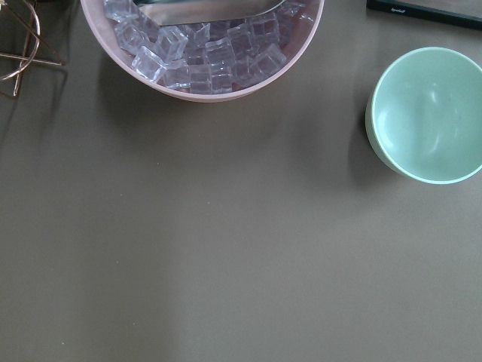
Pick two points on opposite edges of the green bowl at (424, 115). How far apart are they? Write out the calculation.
True size ≈ 12.9 cm
Edges: (423, 48), (423, 181)
Apparent size = 181 - 48 = 133 px
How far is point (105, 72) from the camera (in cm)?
36.3
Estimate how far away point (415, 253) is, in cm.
38.4
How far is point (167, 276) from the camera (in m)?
0.359
